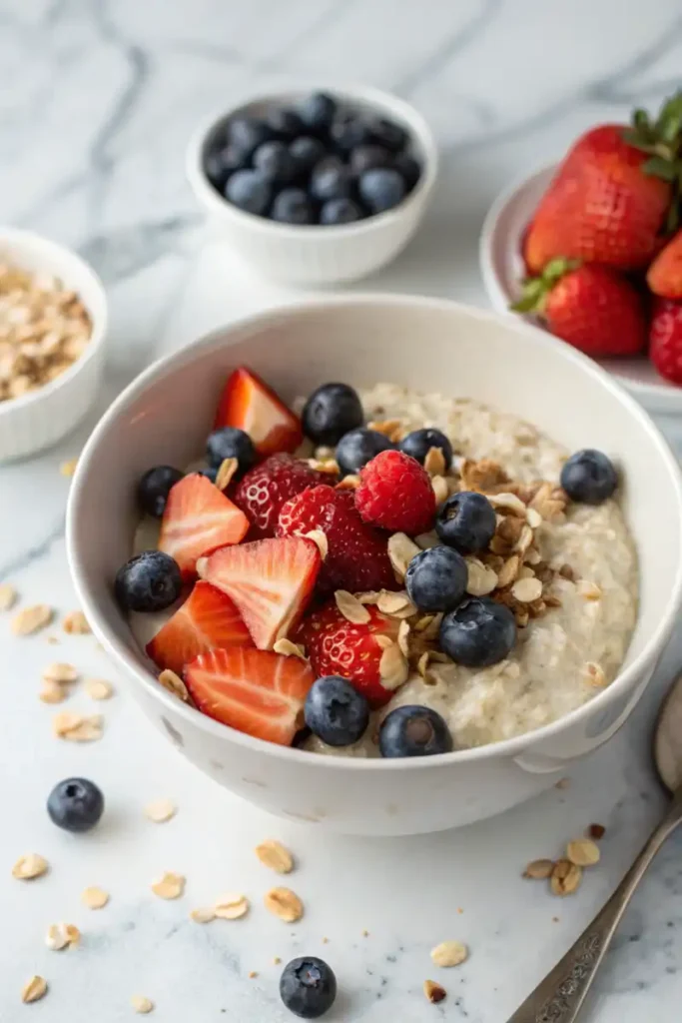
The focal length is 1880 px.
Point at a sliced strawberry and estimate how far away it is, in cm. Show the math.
Pixel: (252, 690)
Edges: (185, 671), (303, 706)
Apparent span = √((303 - 185)² + (706 - 671)²) = 123 px
True span ≈ 3.0 cm
Distance from the camera = focal length × true span / apparent span = 1880 × 3.0 / 123 = 45.9 cm
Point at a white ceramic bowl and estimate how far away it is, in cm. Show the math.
Pixel: (318, 241)
Edges: (212, 222), (432, 185)
Apparent span = √((432 - 212)² + (222 - 185)²) = 223 px
True span ≈ 7.3 cm
Distance from the camera = focal length × true span / apparent span = 1880 × 7.3 / 223 = 61.5 cm
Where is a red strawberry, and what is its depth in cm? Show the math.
Pixel: (587, 307)
Edges: (526, 281), (645, 334)
Apparent span = √((645 - 526)² + (334 - 281)²) = 130 px
True span ≈ 4.1 cm
Distance from the camera = focal length × true span / apparent span = 1880 × 4.1 / 130 = 59.3 cm
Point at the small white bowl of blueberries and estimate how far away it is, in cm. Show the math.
Pixel: (316, 181)
Edges: (191, 185), (434, 175)
Apparent span = √((434 - 191)² + (185 - 175)²) = 243 px
True span ≈ 8.0 cm
Distance from the camera = focal length × true span / apparent span = 1880 × 8.0 / 243 = 61.9 cm
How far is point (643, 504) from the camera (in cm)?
50.1
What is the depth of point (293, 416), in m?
0.536
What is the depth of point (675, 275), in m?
0.577
